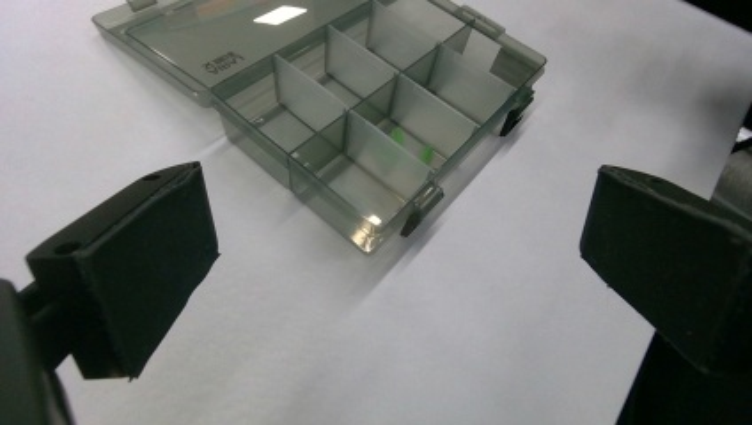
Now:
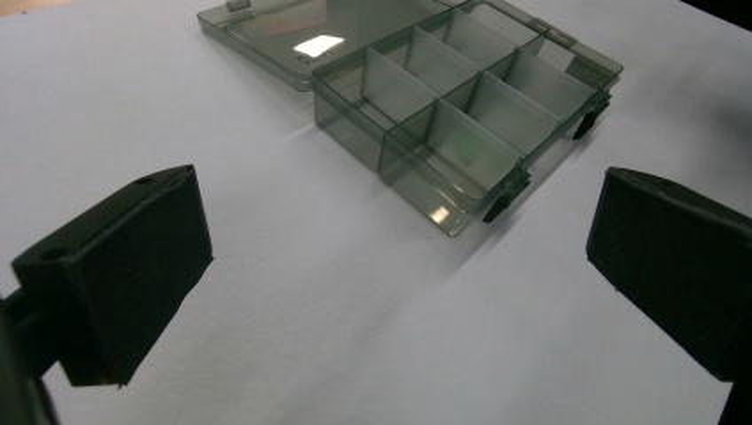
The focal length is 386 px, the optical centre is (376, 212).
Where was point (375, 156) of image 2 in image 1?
[285, 176]
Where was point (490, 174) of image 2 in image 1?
[409, 183]
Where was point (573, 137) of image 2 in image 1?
[500, 134]
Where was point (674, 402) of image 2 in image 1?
[580, 405]
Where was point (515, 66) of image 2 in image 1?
[438, 62]
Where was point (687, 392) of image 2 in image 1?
[593, 393]
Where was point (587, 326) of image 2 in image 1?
[502, 336]
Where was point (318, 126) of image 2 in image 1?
[230, 141]
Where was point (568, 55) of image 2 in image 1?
[495, 46]
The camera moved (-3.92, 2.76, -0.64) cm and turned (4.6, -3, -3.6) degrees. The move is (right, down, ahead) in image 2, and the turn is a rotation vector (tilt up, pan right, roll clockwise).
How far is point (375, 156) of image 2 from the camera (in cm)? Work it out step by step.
In image 1: (285, 176)
Lens distortion: small
Corrected for the turn = (285, 176) rotated by (-4.6, 3, 3.6) degrees = (308, 202)
Disparity in x = 308 - 375 = -67 px
Pixels from centre = 308 - 376 = -68 px
Depth = (focal length * move right - pixels from centre * move ahead) / disparity = (386 * (-3.92) - (-68) * (-0.64)) / (-67) = (-1513.12 - 43.52) / (-67) = -1556.64 / (-67) = 23.2 cm
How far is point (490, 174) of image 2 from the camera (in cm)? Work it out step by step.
In image 1: (409, 183)
Lens distortion: small
Corrected for the turn = (409, 183) rotated by (-4.6, 3, 3.6) degrees = (430, 217)
Disparity in x = 430 - 490 = -60 px
Pixels from centre = 430 - 376 = 54 px
Depth = (focal length * move right - pixels from centre * move ahead) / disparity = (386 * (-3.92) - 54 * (-0.64)) / (-60) = (-1513.12 - (-34.56)) / (-60) = -1478.56 / (-60) = 24.6 cm
